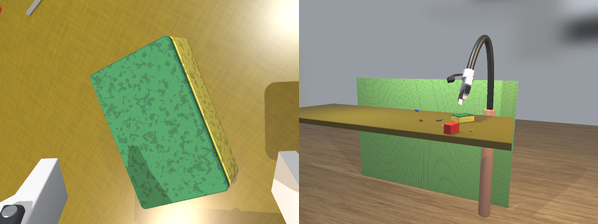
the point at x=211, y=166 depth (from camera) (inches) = 7.2
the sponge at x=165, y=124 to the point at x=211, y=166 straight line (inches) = 1.6
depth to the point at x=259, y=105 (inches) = 7.8
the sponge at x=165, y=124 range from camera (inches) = 7.6
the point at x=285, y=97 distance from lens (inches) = 7.5
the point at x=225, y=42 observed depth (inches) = 7.9
